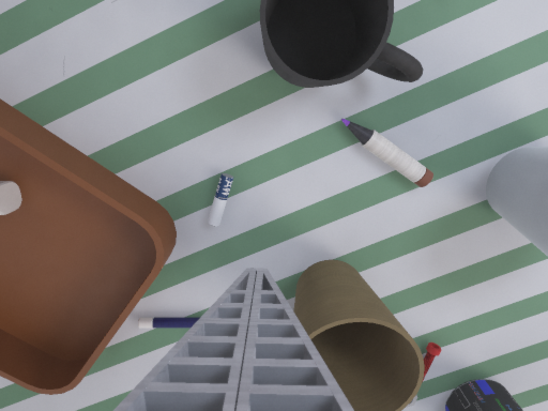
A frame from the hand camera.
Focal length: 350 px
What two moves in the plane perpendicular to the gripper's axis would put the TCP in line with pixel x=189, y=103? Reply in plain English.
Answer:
Go 6.0 centimeters left and 6.9 centimeters up.
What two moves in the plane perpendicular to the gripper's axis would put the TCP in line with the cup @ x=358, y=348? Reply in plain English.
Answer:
Go 7.6 centimeters right and 12.3 centimeters down.
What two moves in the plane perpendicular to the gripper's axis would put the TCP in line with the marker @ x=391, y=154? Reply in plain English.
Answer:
Go 9.5 centimeters right and 3.2 centimeters up.
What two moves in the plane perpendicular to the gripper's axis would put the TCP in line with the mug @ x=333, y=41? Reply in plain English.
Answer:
Go 4.8 centimeters right and 11.3 centimeters up.
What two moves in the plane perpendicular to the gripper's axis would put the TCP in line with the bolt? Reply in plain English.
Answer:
Go 15.6 centimeters right and 16.5 centimeters down.
